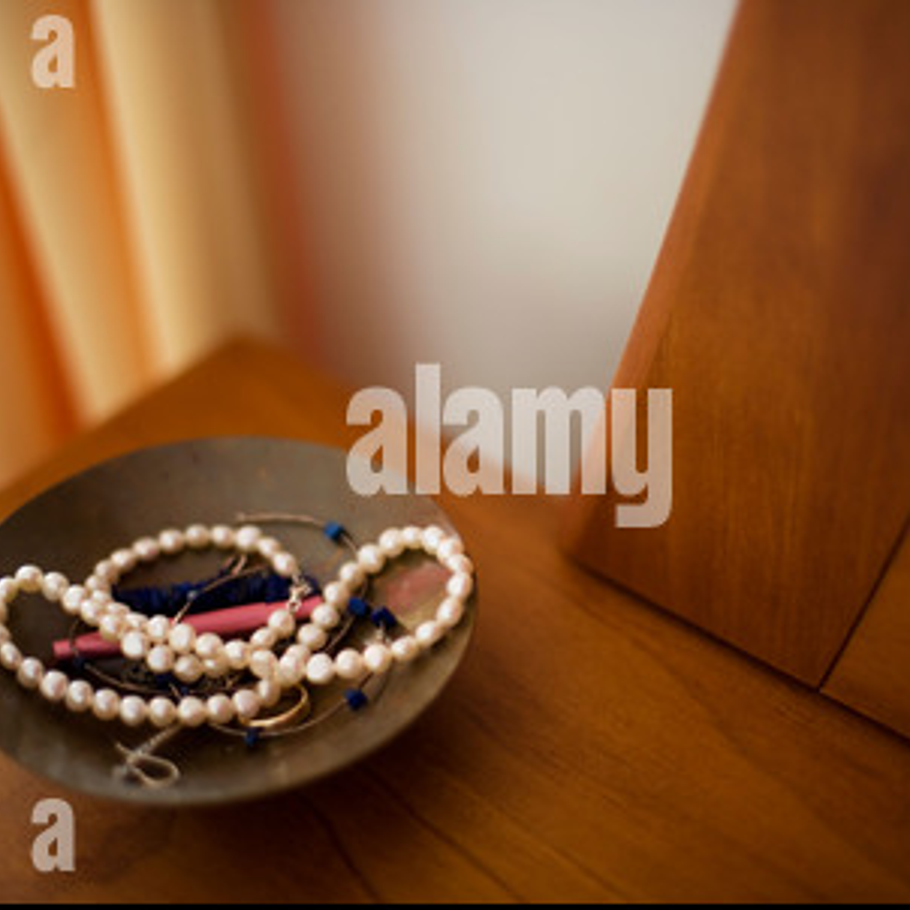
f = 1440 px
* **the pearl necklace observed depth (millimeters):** 375
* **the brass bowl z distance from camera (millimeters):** 420
